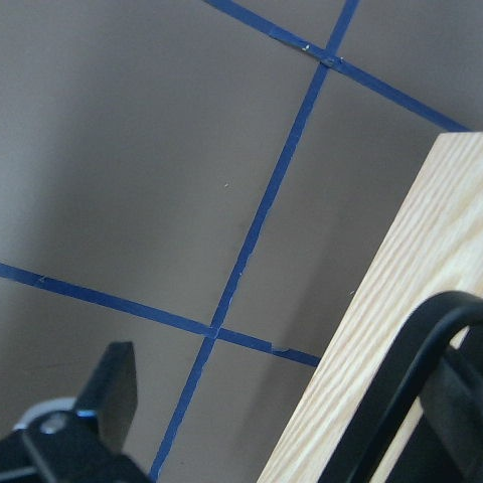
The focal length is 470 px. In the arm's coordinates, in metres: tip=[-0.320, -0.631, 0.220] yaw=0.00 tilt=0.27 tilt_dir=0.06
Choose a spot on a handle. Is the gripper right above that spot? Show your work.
Handle: pixel (425, 342)
Spot straight below the gripper: (187, 238)
Offset right in the image ≈ 0.035 m
Offset up in the image ≈ 0.013 m, after correcting for the viewing angle (in raw pixels, the point is below the landing spot)
Image right, in the arm's axes = (cos(yaw), sin(yaw)) = (cos(0.00), sin(0.00)) = (1.000, 0.000)
Image up, in the arm's axes = (-sin(yaw), cos(yaw)) = (0.000, 1.000)
Move = offset right × image right + offset up × image up = 0.035 × (1.000, 0.000) + 0.013 × (0.000, 1.000) = (0.035, 0.013) m
Target = tip + move = (-0.320, -0.631) + (0.035, 0.013) = (-0.285, -0.618) m
Length of the move = √(0.035² + 0.013²) = 0.037 m
Lined up (within 0.02 m)? 0.037 ≥ 0.02, so no
